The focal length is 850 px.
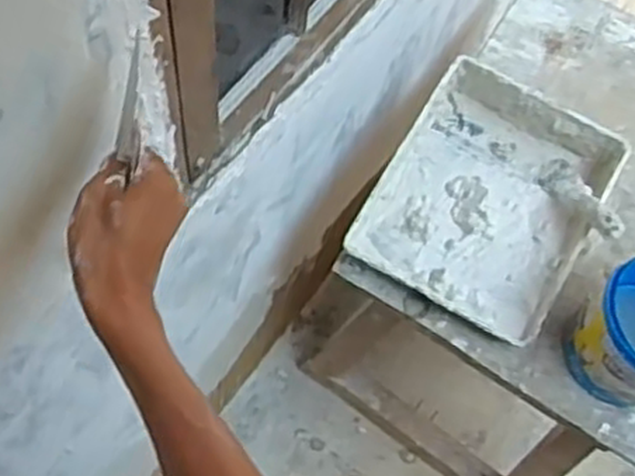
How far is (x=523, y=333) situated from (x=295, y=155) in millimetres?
379

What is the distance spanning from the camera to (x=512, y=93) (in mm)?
1275

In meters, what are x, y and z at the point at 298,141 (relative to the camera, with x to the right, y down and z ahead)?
(-0.025, -0.124, 1.098)

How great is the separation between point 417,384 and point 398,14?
0.748 meters

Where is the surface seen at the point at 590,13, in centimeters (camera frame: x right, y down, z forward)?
(45.3, -37.4, 144.4)

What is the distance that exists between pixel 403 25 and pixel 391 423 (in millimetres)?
726

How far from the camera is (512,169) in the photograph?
4.179ft

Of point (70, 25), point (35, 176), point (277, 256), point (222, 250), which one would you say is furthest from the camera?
point (277, 256)

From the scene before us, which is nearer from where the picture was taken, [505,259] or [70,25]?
[70,25]

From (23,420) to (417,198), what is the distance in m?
0.618

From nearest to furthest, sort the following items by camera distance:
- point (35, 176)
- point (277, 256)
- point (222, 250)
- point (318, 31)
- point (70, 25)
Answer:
1. point (70, 25)
2. point (35, 176)
3. point (318, 31)
4. point (222, 250)
5. point (277, 256)

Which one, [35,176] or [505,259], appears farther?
[505,259]

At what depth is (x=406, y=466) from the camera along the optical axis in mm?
1583

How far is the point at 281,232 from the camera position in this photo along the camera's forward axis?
48.90 inches

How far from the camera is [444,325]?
1.153m

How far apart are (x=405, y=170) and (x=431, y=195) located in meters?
0.052

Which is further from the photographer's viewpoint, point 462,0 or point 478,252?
point 462,0

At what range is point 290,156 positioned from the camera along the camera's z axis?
110.3cm

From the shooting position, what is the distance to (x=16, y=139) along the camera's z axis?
22.38 inches

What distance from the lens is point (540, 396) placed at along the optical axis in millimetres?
1138

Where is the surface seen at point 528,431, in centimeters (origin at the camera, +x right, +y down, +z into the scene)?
(40.9, 37.7, 166.7)

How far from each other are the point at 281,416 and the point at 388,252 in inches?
22.13

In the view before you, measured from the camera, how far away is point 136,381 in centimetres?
48.3
